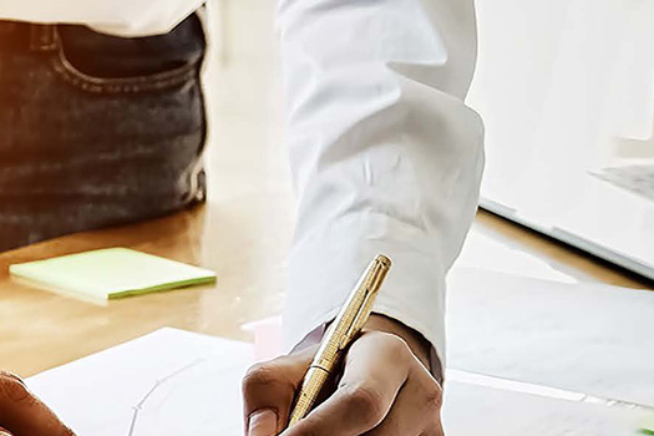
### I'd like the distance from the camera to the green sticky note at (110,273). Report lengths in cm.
118.3 centimeters, roughly.

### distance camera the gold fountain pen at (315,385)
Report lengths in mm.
Somewhere near 835 millimeters.

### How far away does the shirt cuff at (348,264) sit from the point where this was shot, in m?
0.938 meters.

